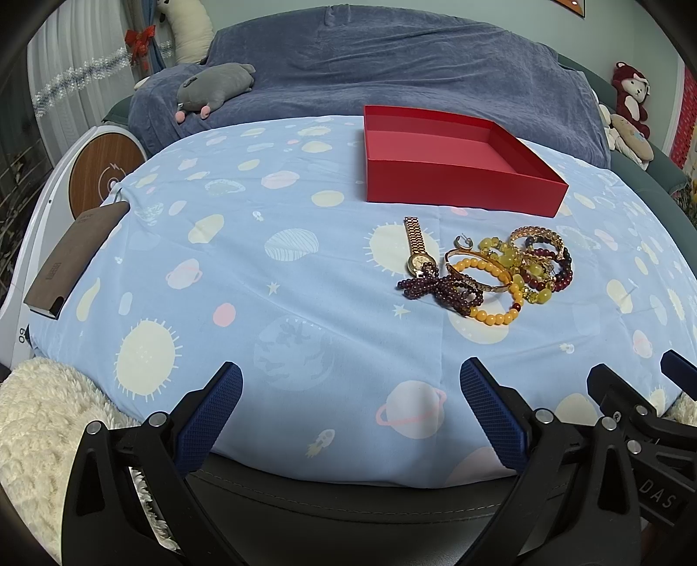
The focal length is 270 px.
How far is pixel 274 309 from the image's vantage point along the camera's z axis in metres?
0.184

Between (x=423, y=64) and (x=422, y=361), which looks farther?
(x=423, y=64)

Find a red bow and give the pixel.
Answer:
[139,37]

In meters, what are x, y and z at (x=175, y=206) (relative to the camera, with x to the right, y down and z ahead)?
(-0.226, -0.100, 0.286)

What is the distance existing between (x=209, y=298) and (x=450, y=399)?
18.5 centimetres

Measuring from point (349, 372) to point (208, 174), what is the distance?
355 mm

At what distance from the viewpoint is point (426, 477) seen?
0.111 metres

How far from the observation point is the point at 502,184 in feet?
0.763

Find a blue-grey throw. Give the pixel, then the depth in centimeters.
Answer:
(392, 70), 95.2 centimeters

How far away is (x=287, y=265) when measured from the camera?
8.28 inches

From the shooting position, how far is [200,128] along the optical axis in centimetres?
83.8

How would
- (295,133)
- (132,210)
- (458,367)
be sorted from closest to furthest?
1. (458,367)
2. (132,210)
3. (295,133)

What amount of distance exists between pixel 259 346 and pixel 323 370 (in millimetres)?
45

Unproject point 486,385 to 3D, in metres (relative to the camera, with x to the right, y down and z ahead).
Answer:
(0.050, 0.038, 0.084)

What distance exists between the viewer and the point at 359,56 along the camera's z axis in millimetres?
945

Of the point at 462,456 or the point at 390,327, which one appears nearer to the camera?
the point at 462,456

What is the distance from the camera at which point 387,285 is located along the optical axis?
0.641 feet

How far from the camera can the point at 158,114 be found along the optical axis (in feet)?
2.517

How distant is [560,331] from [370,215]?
7.90 inches
